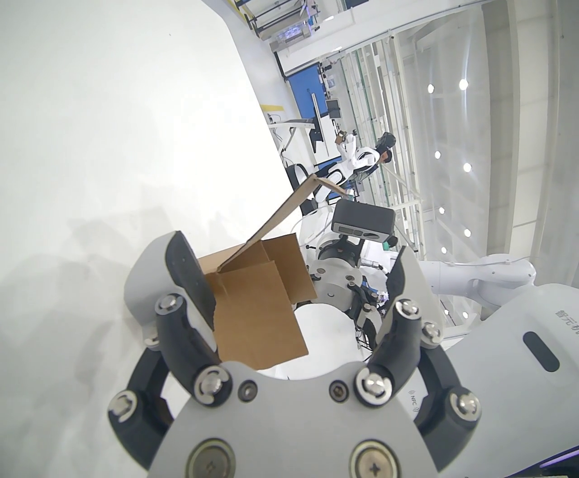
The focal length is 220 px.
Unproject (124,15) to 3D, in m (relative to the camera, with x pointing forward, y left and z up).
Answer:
(0.206, 0.186, 0.242)

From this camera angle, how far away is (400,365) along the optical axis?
0.067 metres

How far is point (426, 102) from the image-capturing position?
5210 millimetres

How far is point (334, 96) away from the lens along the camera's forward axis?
572.1 cm

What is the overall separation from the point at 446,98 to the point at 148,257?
22.094ft

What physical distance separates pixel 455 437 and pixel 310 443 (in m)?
0.043

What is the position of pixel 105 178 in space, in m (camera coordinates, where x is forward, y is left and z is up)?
(0.156, 0.145, 0.046)

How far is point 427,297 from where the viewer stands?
91mm

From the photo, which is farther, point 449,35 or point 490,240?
point 490,240

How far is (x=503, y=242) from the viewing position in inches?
199.27

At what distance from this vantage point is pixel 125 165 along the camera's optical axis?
176 millimetres

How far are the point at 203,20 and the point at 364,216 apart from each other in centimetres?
50.6

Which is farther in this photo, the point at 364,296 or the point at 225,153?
the point at 225,153

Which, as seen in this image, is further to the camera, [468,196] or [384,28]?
[468,196]

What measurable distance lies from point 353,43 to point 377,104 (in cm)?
183.5

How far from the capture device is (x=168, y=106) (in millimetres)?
246

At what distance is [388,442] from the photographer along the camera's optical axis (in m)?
0.048

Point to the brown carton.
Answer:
(258, 307)
